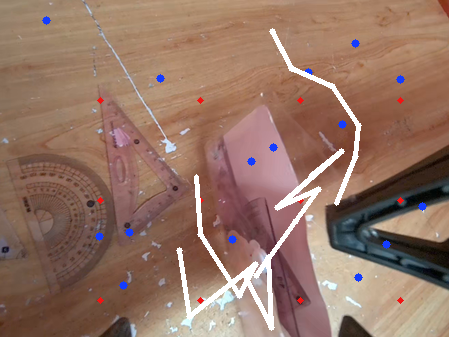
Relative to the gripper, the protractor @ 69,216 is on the left.
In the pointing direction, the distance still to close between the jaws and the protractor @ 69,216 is 9 cm.
